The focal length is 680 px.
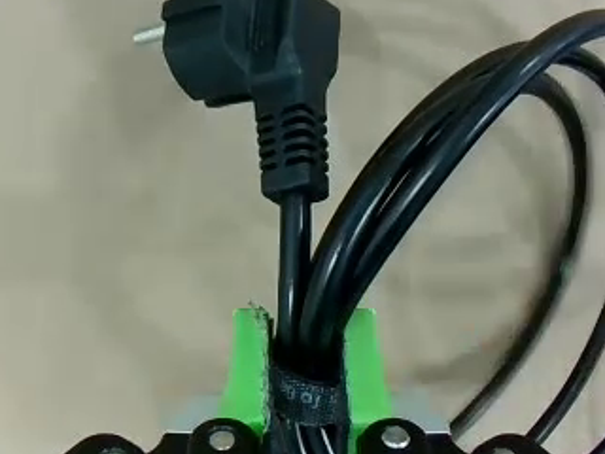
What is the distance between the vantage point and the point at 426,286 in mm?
237

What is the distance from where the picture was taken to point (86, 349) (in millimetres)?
240

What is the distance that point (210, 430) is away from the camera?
10.6 centimetres

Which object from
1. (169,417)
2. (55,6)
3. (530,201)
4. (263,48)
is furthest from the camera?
(169,417)

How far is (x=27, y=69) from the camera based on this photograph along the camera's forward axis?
0.670 ft

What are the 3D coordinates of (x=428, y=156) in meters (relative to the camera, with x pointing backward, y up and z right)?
(-0.136, 0.014, 0.025)

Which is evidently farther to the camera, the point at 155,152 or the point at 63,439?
the point at 63,439

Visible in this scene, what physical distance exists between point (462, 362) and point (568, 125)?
0.310 feet

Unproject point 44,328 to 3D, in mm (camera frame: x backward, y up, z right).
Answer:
(-237, -38, -94)

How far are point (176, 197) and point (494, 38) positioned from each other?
115 mm

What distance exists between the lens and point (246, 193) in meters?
0.222

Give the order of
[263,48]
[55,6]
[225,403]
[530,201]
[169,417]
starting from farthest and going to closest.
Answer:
[169,417] > [530,201] > [55,6] > [263,48] > [225,403]

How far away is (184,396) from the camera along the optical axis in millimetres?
249

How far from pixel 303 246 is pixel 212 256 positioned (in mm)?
92

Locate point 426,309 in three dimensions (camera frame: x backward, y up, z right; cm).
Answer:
(-24.0, -2.9, 4.4)

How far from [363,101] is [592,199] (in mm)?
90

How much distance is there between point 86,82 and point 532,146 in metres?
0.148

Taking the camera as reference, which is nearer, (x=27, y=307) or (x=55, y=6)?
(x=55, y=6)

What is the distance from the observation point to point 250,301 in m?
0.236

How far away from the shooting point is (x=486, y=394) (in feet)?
0.825

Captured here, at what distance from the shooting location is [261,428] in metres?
0.113

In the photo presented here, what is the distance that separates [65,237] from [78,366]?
0.169 feet
